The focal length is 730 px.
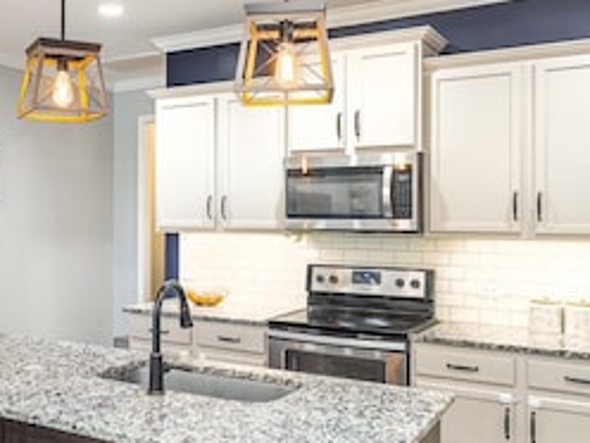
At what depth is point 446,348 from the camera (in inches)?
148

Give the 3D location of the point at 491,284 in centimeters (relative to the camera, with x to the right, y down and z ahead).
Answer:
(103, 35, 428)

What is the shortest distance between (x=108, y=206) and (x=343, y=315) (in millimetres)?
3077

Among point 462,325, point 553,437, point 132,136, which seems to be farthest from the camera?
point 132,136

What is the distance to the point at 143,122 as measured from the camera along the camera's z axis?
6.46 meters

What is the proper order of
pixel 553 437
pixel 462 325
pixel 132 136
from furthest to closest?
pixel 132 136, pixel 462 325, pixel 553 437

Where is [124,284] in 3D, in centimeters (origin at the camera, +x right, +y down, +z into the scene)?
(-158, 58, 655)

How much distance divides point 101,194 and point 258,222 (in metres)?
2.48

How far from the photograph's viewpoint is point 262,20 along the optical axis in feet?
6.98

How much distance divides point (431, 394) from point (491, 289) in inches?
75.2

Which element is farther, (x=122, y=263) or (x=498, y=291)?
(x=122, y=263)

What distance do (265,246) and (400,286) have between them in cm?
96

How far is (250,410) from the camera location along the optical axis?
2.13 meters

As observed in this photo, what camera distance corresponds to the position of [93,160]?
20.9 feet

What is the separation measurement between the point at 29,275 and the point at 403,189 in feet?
10.5

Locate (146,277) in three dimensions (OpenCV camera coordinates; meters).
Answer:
(-1.37, 0.51, 6.52)

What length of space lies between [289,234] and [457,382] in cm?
147

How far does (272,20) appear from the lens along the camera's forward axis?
7.00 ft

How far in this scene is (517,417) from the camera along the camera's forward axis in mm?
3642

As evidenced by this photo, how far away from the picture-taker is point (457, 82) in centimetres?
407

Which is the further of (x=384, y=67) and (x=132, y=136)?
(x=132, y=136)

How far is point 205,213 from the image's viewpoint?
183 inches
